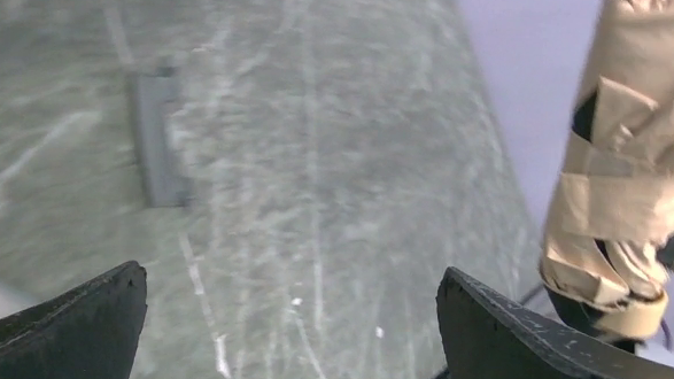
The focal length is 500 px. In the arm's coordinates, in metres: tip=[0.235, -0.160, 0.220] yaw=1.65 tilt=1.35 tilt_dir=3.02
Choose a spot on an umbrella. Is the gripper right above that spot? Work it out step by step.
Umbrella: pixel (658, 131)
Going straight down, the gripper lands at: (66, 342)
Error right in the picture ≈ 0.121 m
Error up in the picture ≈ 0.066 m
Picture right, in the arm's axes = (cos(yaw), sin(yaw)) = (cos(1.65), sin(1.65)) = (-0.079, 0.997)
Picture up, in the arm's axes = (-sin(yaw), cos(yaw)) = (-0.997, -0.079)
Move = error right * picture right + error up * picture up = 0.121 * (-0.079, 0.997) + 0.066 * (-0.997, -0.079) = (-0.075, 0.115) m
New position = tip + move = (0.235, -0.160) + (-0.075, 0.115) = (0.160, -0.045) m
Length of the move = sqrt((-0.075)^2 + 0.115^2) = 0.137 m
Lined up (within 0.02 m)? 0.137 >= 0.02, so no
